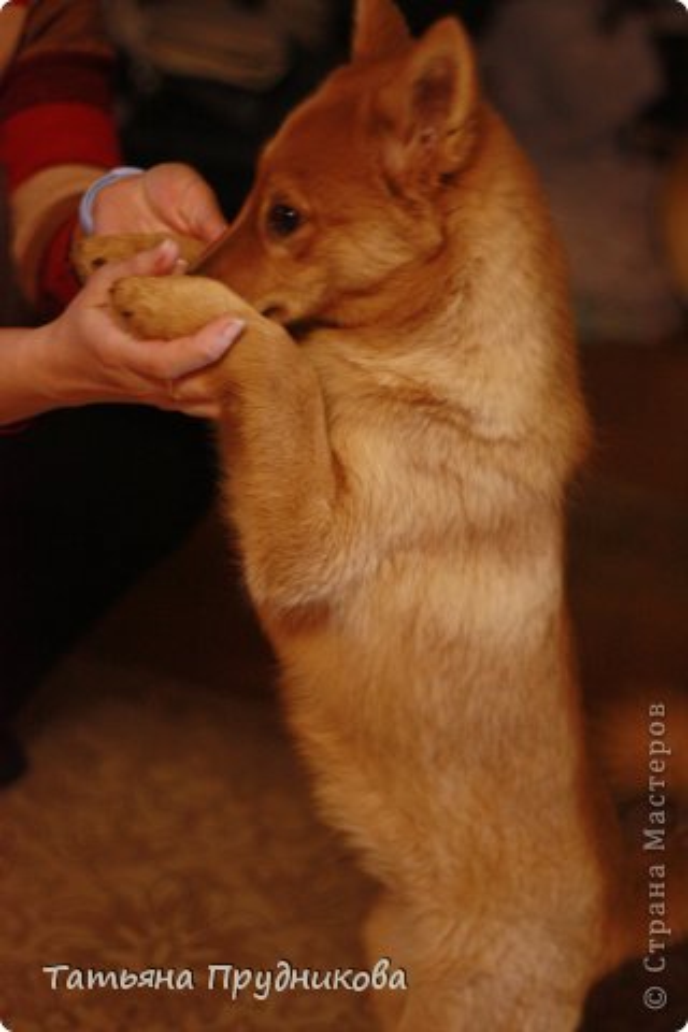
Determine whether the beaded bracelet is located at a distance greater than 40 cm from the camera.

yes

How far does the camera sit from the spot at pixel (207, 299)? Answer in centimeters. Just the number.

100.5

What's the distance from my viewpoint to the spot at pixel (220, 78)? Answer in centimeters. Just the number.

103.5

